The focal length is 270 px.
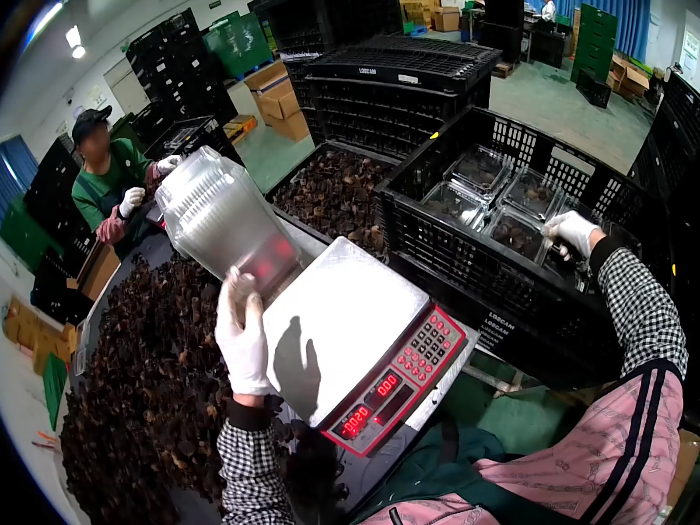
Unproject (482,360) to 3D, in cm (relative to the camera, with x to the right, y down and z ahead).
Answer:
(67.7, 52.2, 121.4)

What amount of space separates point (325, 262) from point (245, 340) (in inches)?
9.64

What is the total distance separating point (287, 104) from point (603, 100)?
129.27 inches

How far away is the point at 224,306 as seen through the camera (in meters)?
0.306

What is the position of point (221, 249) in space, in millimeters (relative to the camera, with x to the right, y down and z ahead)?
(-255, -23, 486)

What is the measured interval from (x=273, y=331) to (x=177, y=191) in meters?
0.371

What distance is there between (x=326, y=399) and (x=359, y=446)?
11.1 centimetres

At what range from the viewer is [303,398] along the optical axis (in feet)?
1.265

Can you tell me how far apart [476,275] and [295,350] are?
0.342 meters

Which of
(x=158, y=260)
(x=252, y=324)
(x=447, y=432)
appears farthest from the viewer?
(x=158, y=260)

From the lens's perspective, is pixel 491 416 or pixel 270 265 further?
pixel 491 416

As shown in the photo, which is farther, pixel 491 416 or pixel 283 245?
pixel 491 416

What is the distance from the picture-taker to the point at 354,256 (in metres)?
0.501

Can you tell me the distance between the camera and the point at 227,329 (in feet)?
0.975

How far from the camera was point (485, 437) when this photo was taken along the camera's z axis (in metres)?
0.379

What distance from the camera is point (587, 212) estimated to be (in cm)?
46.7

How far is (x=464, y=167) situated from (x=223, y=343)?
630 millimetres

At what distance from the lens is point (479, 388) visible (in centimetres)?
97.8

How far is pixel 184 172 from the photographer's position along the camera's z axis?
0.506 metres

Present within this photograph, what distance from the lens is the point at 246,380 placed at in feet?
0.941

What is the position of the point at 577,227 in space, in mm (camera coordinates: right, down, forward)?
(379, -57, 328)

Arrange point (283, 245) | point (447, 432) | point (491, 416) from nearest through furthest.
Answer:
1. point (447, 432)
2. point (283, 245)
3. point (491, 416)

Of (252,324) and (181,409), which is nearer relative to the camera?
(252,324)
